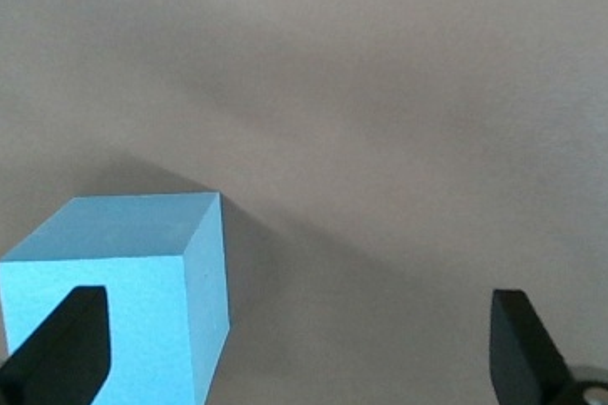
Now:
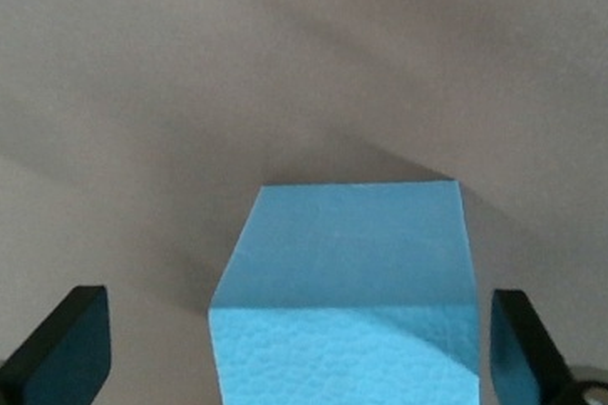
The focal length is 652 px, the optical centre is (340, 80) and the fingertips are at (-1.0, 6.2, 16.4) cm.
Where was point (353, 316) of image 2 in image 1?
[97, 265]
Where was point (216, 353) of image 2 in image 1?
[2, 297]
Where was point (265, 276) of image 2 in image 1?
[46, 245]
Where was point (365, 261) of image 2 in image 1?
[122, 236]
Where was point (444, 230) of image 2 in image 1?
[188, 217]
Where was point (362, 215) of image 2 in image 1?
[137, 212]
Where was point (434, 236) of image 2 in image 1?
[178, 221]
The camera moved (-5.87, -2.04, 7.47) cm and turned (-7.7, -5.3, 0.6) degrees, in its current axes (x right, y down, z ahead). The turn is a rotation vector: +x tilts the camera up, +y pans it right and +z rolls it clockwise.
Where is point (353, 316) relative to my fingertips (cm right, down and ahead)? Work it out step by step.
Match in image 1: (97, 265)
Lens distortion: small
Corrected for the turn = (97, 265) rotated by (7.7, 5.3, -0.6) degrees = (171, 171)
Parallax in x = 171 - 353 = -182 px
Pixels from centre = 171 - 340 = -169 px
Depth = (focal length * move right - pixels from centre * move ahead) / parallax = (652 * (-5.87) - (-169) * 7.47) / (-182) = (-3827.24 - (-1262.43)) / (-182) = -2564.81 / (-182) = 14.1 cm
Right of the camera = (x - centre x) * depth / focal length = (353 - 340) * 14.1 / 652 = 0.3 cm
Down from the camera = (y - centre y) * depth / focal length = (316 - 80) * 14.1 / 652 = 5.1 cm
Offset = (right, down, depth) - fingertips = (0.3, 5.1, 14.1) - (-1.0, 6.2, 16.4) = (1.3, -1.1, -2.3) cm
Would closing now pinch that exact spot? maybe
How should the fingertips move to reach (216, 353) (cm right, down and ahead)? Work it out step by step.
Match in image 1: (2, 297)
Lens distortion: small
Corrected for the turn = (2, 297) rotated by (7.7, 5.3, -0.6) degrees = (87, 199)
Parallax in y = 199 - 353 = -154 px
Pixels from centre = 199 - 80 = 119 px
Depth = (focal length * move down - pixels from centre * move ahead) / parallax = (652 * (-2.04) - 119 * 7.47) / (-154) = (-1330.08 - 888.93) / (-154) = -2219.01 / (-154) = 14.4 cm
Right of the camera = (x - centre x) * depth / focal length = (216 - 340) * 14.4 / 652 = -2.7 cm
Down from the camera = (y - centre y) * depth / focal length = (353 - 80) * 14.4 / 652 = 6.0 cm
Offset = (right, down, depth) - fingertips = (-2.7, 6.0, 14.4) - (-1.0, 6.2, 16.4) = (-1.7, -0.2, -2.0) cm
Would closing now pinch that exact spot? yes
